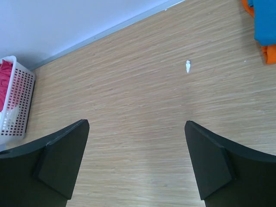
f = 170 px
> Quick one: fingertip distance to the teal-blue shirt at [265, 22]? Don't use digits.
Twenty-nine centimetres.
